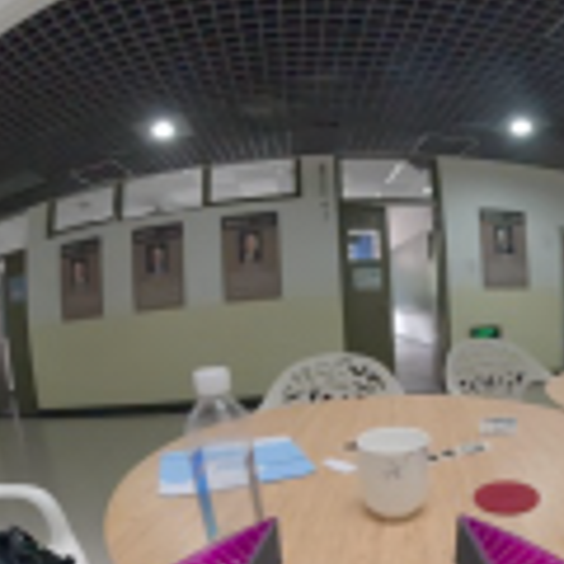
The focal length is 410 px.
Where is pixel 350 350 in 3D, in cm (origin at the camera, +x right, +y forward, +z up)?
(70.9, 423.0, -70.7)

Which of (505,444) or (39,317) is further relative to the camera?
(39,317)

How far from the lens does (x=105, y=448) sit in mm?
3229

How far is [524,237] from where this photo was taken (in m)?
4.131

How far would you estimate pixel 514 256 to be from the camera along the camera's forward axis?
413.3 cm

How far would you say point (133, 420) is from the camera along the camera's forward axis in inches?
163.12

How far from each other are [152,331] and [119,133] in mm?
2118

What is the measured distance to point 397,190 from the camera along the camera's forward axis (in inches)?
171.86

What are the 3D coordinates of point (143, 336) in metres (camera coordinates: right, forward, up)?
(-1.514, 4.260, -0.512)

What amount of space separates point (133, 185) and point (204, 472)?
4.504 meters

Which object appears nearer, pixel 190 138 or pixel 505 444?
pixel 505 444

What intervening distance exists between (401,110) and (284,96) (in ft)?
3.172

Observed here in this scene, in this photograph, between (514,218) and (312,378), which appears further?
(514,218)

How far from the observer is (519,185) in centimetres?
415.6

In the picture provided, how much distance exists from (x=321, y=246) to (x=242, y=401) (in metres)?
1.798

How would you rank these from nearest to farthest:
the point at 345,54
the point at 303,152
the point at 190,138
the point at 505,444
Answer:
the point at 505,444, the point at 345,54, the point at 190,138, the point at 303,152

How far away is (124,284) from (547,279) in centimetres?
478.0

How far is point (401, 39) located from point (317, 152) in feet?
6.838

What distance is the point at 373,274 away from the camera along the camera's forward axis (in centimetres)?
427.9

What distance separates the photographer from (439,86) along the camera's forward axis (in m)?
2.607

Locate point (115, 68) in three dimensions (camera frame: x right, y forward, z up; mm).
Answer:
(-1062, 2049, 1331)

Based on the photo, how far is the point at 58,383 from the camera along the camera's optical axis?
4298 mm

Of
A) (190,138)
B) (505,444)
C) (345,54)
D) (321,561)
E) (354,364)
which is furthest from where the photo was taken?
(190,138)
